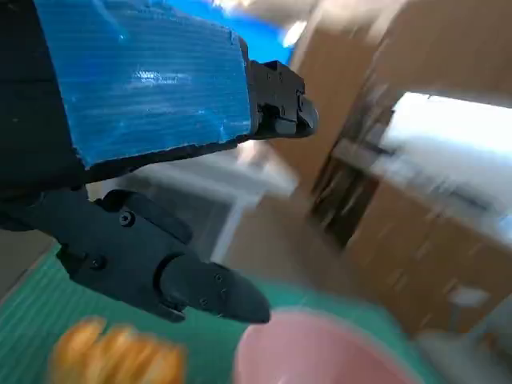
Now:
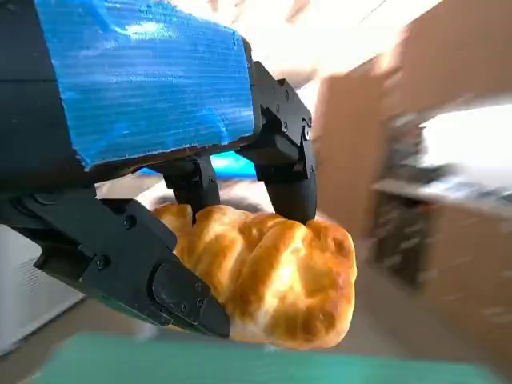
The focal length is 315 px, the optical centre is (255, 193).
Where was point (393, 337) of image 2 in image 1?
[313, 281]
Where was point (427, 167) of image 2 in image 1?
[385, 146]
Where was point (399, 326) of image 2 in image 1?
[321, 273]
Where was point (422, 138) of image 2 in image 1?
[389, 114]
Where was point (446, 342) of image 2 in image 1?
[353, 293]
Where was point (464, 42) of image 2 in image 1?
[457, 33]
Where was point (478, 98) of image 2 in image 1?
[449, 93]
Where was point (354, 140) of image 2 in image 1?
[328, 98]
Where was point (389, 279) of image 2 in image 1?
[322, 233]
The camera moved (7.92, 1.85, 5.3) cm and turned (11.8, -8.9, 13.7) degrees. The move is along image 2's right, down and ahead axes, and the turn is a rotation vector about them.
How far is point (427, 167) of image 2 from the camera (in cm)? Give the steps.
Same point in image 1: (385, 146)
Lens distortion: small
Without the rotation = (385, 146) rotated by (-11.8, 8.9, -13.7) degrees = (435, 172)
Shift in x = 435 − 427 = 8 px, too small to triangulate
Depth ≈ 287.7 cm
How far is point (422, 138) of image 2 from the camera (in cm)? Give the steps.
Same point in image 1: (389, 114)
Lens distortion: small
Without the rotation = (389, 114) rotated by (-11.8, 8.9, -13.7) degrees = (427, 140)
Shift in x = 427 − 422 = 5 px, too small to triangulate
Depth ≈ 292.2 cm
